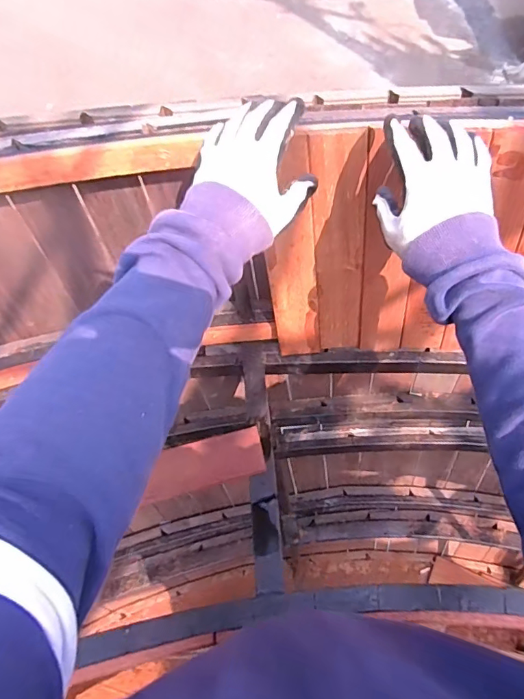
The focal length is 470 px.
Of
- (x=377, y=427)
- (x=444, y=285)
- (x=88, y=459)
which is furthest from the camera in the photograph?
(x=377, y=427)

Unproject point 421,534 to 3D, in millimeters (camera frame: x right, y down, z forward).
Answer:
(386, 446, 1086)

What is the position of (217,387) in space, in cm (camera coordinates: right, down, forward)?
(-7.7, 7.1, 89.4)

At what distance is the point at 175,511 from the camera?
1.130m

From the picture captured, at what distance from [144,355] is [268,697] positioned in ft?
0.750

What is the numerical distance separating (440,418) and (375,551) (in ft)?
1.942

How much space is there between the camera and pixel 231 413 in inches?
35.78

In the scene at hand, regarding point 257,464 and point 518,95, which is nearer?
point 518,95

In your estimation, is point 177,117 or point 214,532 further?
point 214,532

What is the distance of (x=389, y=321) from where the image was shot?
0.678m

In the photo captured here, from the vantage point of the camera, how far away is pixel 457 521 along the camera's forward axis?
106.1cm

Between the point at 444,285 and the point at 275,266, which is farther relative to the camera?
the point at 275,266

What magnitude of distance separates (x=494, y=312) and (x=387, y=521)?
89.4cm

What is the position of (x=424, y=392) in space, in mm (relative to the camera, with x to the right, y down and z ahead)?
(317, 84, 878)

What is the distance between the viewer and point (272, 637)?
0.348 m

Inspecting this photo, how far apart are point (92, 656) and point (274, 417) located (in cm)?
46.3

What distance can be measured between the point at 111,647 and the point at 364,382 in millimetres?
554

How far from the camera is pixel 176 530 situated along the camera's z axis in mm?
1134

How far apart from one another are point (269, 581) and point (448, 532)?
26.24 inches

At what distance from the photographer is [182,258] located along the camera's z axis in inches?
14.99

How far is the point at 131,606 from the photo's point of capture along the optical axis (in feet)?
4.272

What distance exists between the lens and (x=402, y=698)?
0.258 meters

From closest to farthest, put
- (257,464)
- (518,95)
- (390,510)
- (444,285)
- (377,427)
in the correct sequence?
(444,285), (518,95), (257,464), (377,427), (390,510)
